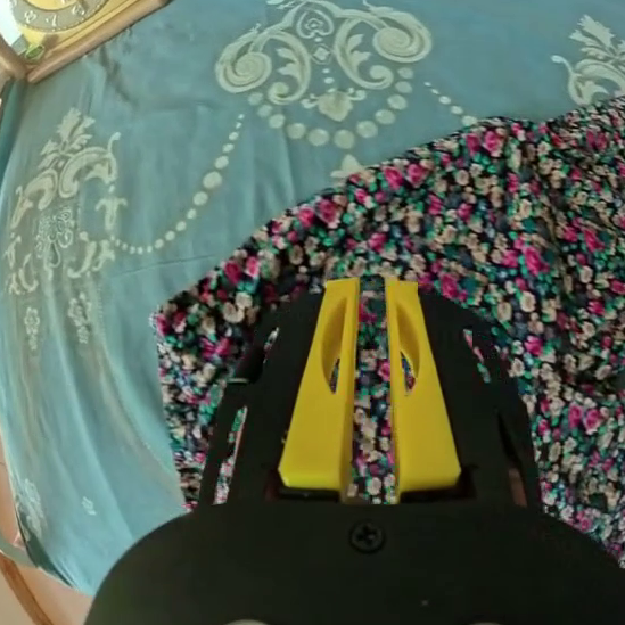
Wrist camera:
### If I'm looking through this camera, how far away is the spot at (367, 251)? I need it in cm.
Roughly 24.6cm.

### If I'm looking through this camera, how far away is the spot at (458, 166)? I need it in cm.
Roughly 23.1cm.

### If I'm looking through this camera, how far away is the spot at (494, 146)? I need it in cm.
Roughly 21.9cm.

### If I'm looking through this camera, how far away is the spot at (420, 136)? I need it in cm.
Roughly 28.5cm.

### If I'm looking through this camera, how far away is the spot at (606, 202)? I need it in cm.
Roughly 20.1cm.

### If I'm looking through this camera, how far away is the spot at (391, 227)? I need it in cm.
Roughly 24.2cm.

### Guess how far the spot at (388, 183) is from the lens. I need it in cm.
Roughly 23.8cm.

